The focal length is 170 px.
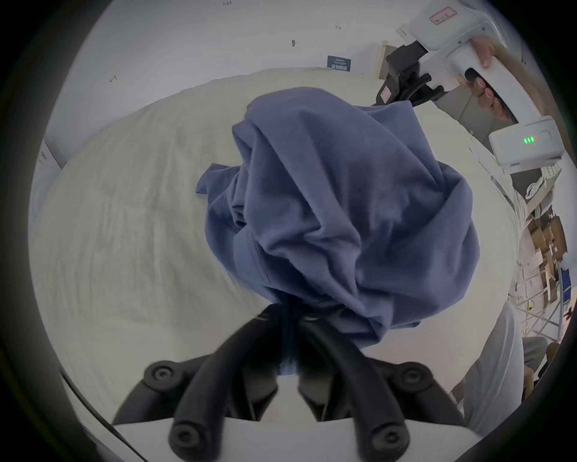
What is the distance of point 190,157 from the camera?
18.7 cm

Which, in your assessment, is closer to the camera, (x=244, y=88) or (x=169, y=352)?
(x=169, y=352)

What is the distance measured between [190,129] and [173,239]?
22.2cm

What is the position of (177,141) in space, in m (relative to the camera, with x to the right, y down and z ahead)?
(-0.179, -0.144, 0.210)

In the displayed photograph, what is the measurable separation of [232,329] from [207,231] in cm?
8.1

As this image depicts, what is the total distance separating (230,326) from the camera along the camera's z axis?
0.103 meters

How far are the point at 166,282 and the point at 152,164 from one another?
184 mm

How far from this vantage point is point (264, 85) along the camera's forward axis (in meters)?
0.381

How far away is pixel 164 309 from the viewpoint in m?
0.102

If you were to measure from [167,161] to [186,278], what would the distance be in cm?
17.4

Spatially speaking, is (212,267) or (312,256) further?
(212,267)

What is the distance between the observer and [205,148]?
0.197 meters

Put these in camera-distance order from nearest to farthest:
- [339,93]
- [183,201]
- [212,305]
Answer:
[212,305] → [183,201] → [339,93]

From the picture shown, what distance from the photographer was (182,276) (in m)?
0.116

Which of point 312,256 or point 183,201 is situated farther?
point 183,201

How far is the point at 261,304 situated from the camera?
112mm

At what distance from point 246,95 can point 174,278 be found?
42.4 cm

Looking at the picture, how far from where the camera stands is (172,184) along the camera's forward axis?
163 mm

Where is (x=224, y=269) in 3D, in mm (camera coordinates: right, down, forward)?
(-49, 29, 123)

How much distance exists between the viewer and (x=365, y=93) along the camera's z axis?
15.93 inches

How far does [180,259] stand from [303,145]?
0.415ft

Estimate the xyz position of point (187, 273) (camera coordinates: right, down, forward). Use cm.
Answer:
(-8.1, 3.4, 11.8)

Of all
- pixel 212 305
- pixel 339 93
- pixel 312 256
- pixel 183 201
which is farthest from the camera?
pixel 339 93
